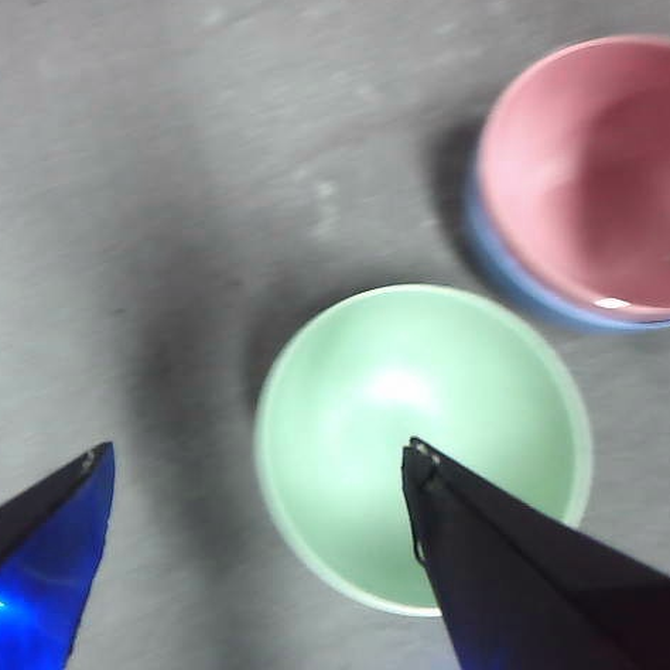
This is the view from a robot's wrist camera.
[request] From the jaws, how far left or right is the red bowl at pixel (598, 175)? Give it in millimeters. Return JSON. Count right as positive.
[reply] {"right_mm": 205}
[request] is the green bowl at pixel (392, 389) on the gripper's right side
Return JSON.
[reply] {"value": true}
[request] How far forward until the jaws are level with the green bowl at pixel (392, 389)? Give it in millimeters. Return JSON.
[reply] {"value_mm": 219}
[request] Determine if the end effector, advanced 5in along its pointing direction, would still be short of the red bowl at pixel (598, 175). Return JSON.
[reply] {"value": true}
